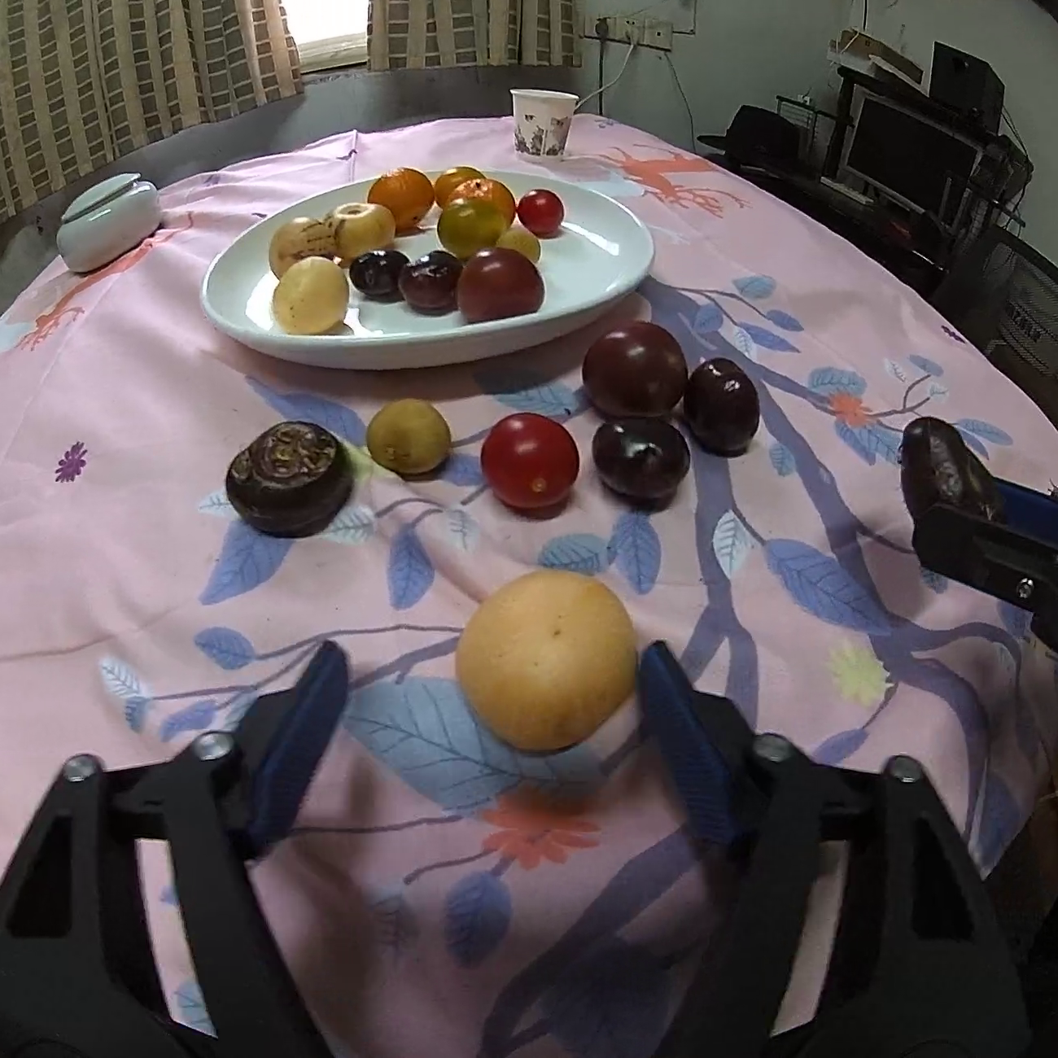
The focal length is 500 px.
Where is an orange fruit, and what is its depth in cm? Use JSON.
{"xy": [545, 657], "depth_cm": 10.5}
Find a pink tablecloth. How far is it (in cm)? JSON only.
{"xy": [85, 505], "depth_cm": 17.3}
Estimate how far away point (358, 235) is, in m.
0.255
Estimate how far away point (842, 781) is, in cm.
6.3
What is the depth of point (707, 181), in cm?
38.4
